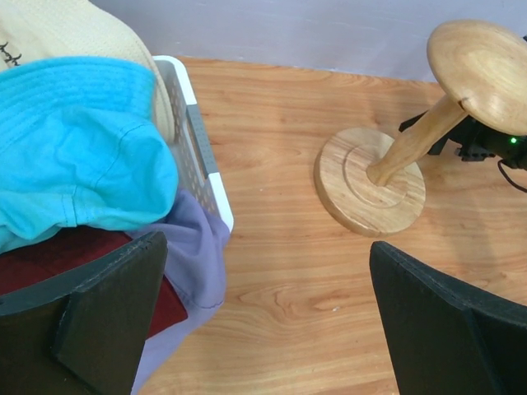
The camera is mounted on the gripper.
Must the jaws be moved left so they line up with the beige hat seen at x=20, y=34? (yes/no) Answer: yes
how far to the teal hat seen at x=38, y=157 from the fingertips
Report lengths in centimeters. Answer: The teal hat seen at x=38, y=157 is 26.8 cm away.
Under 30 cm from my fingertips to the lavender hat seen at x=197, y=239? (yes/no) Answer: yes
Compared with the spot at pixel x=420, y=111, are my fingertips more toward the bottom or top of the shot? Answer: The fingertips are closer to the bottom edge than the spot at pixel x=420, y=111.
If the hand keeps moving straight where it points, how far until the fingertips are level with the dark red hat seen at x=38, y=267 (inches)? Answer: That'd be 1.4 in.
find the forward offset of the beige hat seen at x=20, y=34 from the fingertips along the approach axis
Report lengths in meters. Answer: Still 0.229 m.
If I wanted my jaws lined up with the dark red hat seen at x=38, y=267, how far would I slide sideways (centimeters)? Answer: Probably 15.8 cm left.
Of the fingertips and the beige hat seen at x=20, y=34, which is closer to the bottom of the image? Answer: The fingertips are closer to the bottom edge than the beige hat seen at x=20, y=34.
